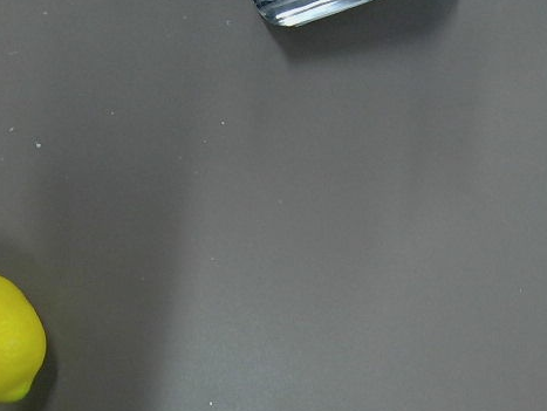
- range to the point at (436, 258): 35 cm.
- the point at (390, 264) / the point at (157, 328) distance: 16 cm.
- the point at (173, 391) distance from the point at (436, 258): 19 cm.
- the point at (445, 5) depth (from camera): 34 cm.
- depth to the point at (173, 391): 35 cm.
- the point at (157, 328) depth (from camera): 35 cm.
